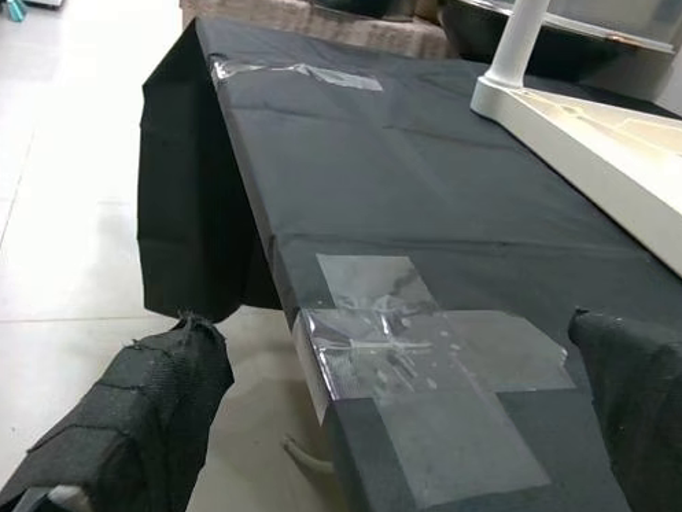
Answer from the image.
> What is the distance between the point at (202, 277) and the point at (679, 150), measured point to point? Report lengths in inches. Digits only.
26.6
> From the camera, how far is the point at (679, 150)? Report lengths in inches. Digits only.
24.4
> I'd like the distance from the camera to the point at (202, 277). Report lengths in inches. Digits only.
35.1
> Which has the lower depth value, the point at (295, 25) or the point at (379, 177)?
point at (379, 177)
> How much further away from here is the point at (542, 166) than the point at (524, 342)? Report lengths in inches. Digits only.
10.4
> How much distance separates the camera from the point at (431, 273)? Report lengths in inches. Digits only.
12.2
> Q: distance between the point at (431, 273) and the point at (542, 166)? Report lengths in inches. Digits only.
11.1
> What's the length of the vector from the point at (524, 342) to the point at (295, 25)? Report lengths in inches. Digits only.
38.5
